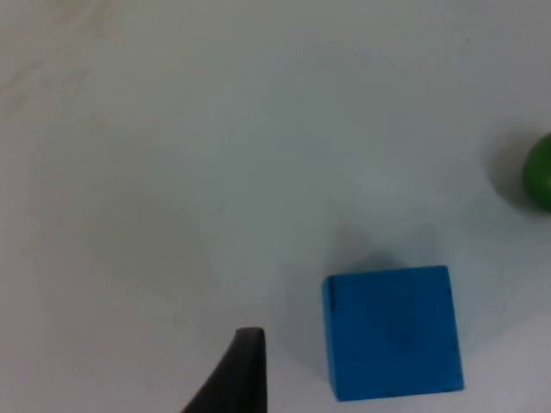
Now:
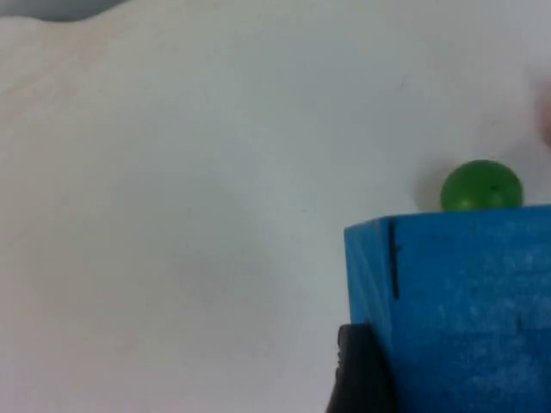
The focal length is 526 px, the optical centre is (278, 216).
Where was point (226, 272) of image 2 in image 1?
[259, 271]
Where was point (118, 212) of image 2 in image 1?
[125, 205]
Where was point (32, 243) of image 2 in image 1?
[26, 248]
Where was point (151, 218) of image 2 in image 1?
[165, 211]
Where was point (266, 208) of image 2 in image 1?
[303, 190]
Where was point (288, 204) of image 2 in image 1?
[330, 183]
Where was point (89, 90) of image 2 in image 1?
[79, 55]
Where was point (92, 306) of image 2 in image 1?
[103, 321]
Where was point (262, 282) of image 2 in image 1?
[303, 282]
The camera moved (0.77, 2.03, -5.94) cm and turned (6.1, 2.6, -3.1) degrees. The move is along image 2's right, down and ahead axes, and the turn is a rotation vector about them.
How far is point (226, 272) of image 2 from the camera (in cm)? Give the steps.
In image 1: (259, 271)
Lens distortion: small
Without the rotation = (259, 271) rotated by (-6.1, -2.6, 3.1) degrees = (230, 327)
Shift in y = 327 − 272 = 55 px
Pixels from centre = 327 − 216 = 111 px
Depth = (focal length × move down − pixels from centre × move ahead) ÷ shift = (526 × 2.03 − 111 × (-5.94)) ÷ 55 = (1067.78 − (-659.34)) ÷ 55 = 1727.12 ÷ 55 = 31.4 cm
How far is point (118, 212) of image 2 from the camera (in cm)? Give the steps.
In image 1: (125, 205)
Lens distortion: small
Without the rotation = (125, 205) rotated by (-6.1, -2.6, 3.1) degrees = (98, 252)
Shift in y = 252 − 212 = 40 px
Pixels from centre = 252 − 216 = 36 px
Depth = (focal length × move down − pixels from centre × move ahead) ÷ shift = (526 × 2.03 − 36 × (-5.94)) ÷ 40 = (1067.78 − (-213.84)) ÷ 40 = 1281.62 ÷ 40 = 32.0 cm
